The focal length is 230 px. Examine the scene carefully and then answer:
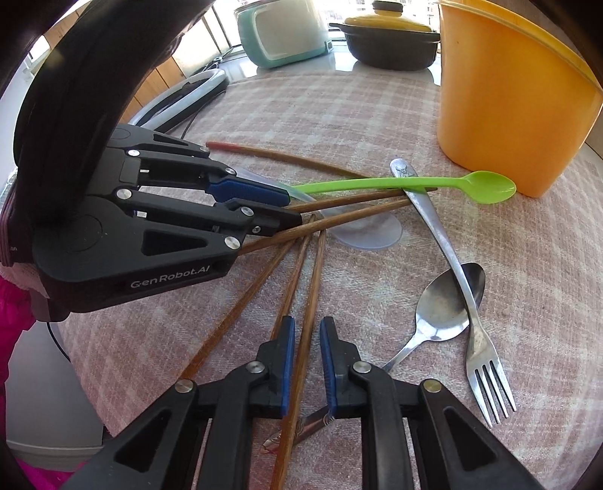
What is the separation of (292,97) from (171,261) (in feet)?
0.881

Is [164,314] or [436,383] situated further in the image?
[164,314]

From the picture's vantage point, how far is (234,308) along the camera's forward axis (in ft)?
0.469

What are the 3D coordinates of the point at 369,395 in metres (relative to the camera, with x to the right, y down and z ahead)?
(0.021, 0.043, 0.063)

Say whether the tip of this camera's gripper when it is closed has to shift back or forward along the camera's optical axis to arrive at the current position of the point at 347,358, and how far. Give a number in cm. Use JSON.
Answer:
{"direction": "back", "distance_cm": 4.5}

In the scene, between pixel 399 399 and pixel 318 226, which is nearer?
pixel 399 399

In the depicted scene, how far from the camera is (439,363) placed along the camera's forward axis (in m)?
0.103

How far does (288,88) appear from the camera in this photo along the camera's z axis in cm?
25.4

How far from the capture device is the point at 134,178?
7.4 centimetres

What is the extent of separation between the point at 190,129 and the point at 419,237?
0.323 metres

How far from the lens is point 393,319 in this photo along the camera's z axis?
0.120 meters

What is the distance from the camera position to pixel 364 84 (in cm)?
22.6

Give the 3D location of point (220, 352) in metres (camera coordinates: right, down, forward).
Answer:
(-0.053, 0.057, 0.133)

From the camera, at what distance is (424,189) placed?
0.130m

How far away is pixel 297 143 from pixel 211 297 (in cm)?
15.2

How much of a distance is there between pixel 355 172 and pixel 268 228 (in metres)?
0.082

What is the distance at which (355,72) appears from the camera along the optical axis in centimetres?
24.6

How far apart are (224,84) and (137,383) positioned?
0.445 m

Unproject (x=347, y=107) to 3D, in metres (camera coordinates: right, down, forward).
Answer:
(0.047, -0.165, 0.206)

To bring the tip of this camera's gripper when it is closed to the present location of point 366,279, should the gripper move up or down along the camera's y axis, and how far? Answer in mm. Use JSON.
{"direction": "up", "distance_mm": 27}

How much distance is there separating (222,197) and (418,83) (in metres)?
0.297

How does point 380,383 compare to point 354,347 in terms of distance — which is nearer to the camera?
point 380,383

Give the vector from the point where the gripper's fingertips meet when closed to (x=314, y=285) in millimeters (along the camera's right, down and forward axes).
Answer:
(6, -23, 7)

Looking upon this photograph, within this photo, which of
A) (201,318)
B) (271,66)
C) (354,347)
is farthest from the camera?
(271,66)

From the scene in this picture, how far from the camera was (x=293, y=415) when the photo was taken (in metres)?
0.107

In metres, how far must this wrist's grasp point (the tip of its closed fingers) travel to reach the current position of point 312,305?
0.012

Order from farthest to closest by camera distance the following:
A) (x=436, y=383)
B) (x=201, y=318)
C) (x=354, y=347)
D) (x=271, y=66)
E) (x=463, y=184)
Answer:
(x=271, y=66) > (x=201, y=318) > (x=463, y=184) > (x=354, y=347) > (x=436, y=383)
